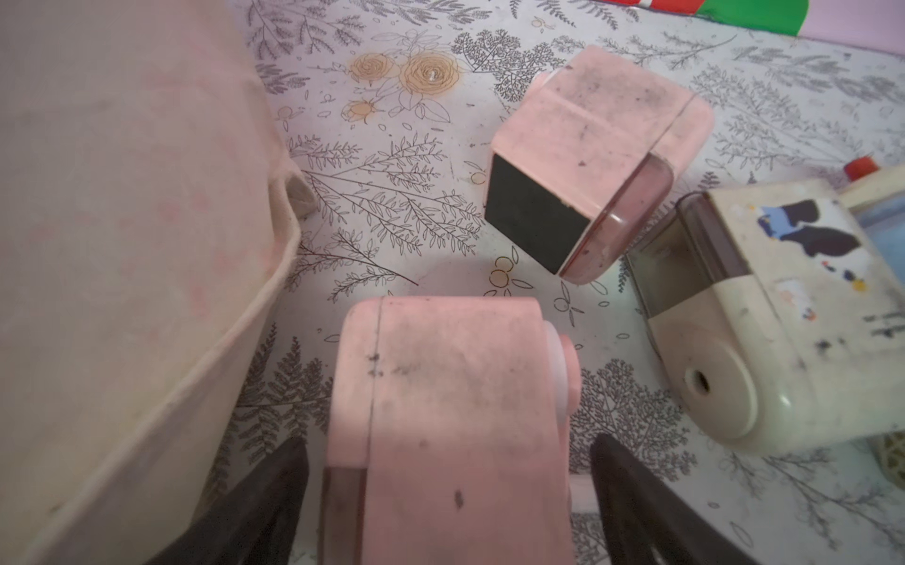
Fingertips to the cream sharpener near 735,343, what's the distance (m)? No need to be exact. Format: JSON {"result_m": 0.10}
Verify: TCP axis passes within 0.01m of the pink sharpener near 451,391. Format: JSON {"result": false}
